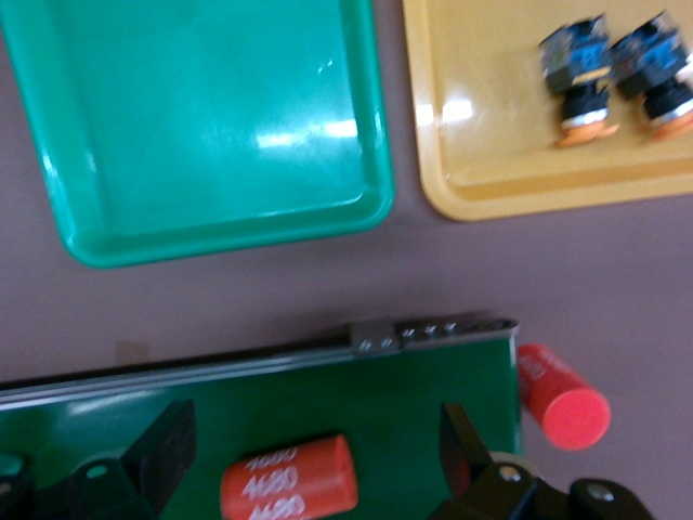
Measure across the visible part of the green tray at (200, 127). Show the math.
Physical span: about 25.0 cm
Opposite edges: (34, 136), (381, 93)
Span in pixels = sqrt((381 - 34)^2 + (136 - 93)^2) = 350 px
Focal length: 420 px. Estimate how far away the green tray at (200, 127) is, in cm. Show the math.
Depth = focal length * physical span / span in pixels = 420 * 25.0 / 350 = 30.0 cm
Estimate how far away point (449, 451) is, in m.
0.133
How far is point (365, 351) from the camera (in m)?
0.285
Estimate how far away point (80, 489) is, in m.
0.099
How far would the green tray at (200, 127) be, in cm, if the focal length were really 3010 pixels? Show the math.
Depth = focal length * physical span / span in pixels = 3010 * 25.0 / 350 = 215.0 cm
